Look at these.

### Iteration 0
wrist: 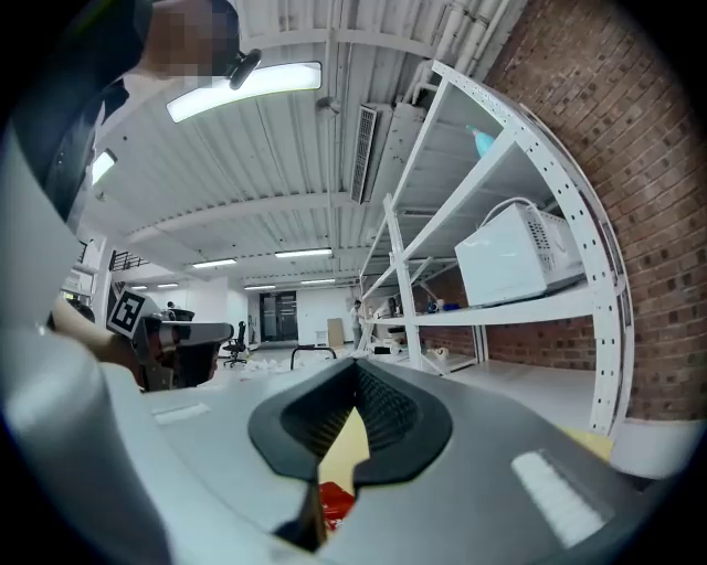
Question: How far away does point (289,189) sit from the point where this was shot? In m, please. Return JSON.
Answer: {"estimate_m": 2.09}

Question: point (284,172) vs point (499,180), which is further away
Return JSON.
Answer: {"estimate": "point (284,172)"}


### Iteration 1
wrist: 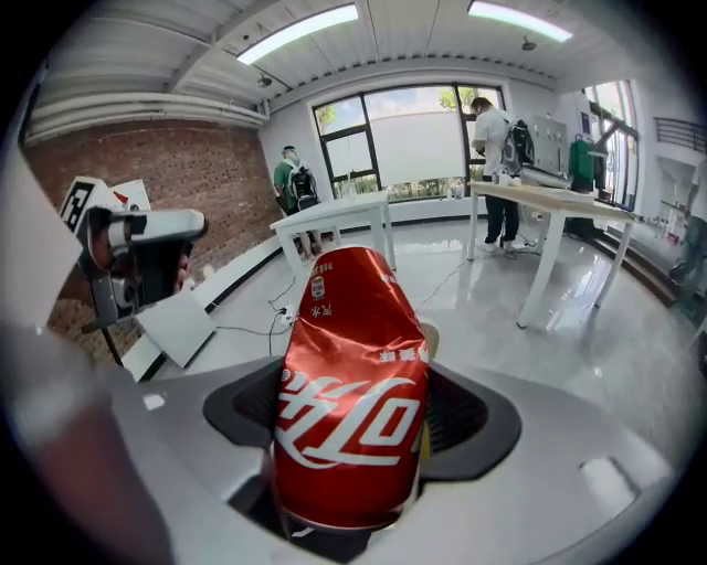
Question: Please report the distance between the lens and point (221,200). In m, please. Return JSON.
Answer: {"estimate_m": 1.82}

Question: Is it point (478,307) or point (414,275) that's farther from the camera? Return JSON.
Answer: {"estimate": "point (414,275)"}

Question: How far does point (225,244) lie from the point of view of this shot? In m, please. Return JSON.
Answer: {"estimate_m": 1.93}

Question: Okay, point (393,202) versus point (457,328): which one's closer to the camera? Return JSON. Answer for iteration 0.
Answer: {"estimate": "point (393,202)"}

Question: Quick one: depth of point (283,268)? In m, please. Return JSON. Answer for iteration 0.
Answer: {"estimate_m": 5.11}

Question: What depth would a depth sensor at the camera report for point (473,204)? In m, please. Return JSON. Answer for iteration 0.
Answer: {"estimate_m": 0.55}

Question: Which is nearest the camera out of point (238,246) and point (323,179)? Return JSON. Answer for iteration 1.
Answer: {"estimate": "point (238,246)"}

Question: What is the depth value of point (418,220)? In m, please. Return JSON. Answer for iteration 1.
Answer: {"estimate_m": 2.87}

